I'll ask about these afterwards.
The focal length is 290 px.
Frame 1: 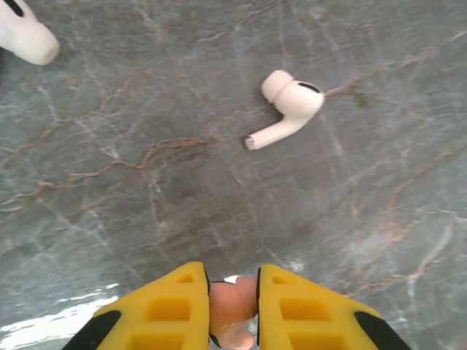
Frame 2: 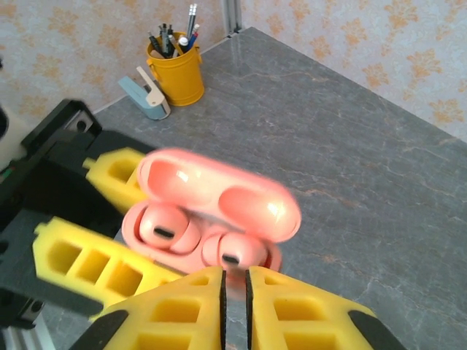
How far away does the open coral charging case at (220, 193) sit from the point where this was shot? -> 10.0 cm.
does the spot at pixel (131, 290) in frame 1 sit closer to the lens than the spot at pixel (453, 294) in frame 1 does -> Yes.
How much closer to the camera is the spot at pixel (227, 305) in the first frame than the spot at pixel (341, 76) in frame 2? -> 54.4 cm.
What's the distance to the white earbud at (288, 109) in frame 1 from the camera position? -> 10.5 cm.
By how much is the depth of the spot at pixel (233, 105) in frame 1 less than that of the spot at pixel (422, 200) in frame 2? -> 34.2 cm.
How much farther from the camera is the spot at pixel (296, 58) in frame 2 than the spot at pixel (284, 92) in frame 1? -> 57.6 cm.
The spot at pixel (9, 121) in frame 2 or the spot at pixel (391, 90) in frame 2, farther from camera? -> The spot at pixel (391, 90) in frame 2.
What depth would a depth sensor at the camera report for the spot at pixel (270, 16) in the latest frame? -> 70.1 cm.
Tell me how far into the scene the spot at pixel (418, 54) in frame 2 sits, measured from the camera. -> 48.5 cm.
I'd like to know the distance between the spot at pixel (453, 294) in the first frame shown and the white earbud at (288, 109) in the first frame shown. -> 13.1 cm.
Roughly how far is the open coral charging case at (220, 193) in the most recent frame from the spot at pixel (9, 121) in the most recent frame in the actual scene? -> 10.0 cm.
